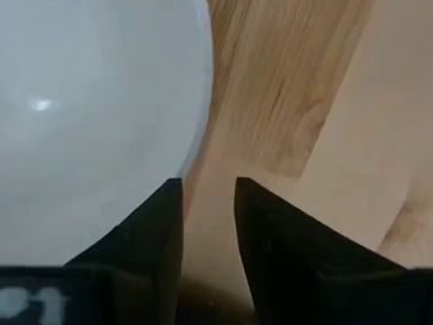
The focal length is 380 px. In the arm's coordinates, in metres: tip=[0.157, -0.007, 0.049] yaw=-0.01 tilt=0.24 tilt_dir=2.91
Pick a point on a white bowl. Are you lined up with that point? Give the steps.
White bowl: at (2, 69)
Spot straight below the gripper: (232, 132)
Gap right in the image ≈ -0.109 m
Gap up in the image ≈ 0.026 m
Image right, in the arm's axes = (cos(yaw), sin(yaw)) = (cos(-0.01), sin(-0.01)) = (1.000, -0.010)
Image up, in the arm's axes = (-sin(yaw), cos(yaw)) = (0.010, 1.000)
Move = gap right × image right + gap up × image up = -0.109 × (1.000, -0.010) + 0.026 × (0.010, 1.000) = (-0.109, 0.027) m
New position = tip + move = (0.157, -0.007) + (-0.109, 0.027) = (0.048, 0.020) m
Length of the move = √((-0.109)² + 0.027²) = 0.112 m
Lined up (within 0.02 m)? 0.112 ≥ 0.02, so no
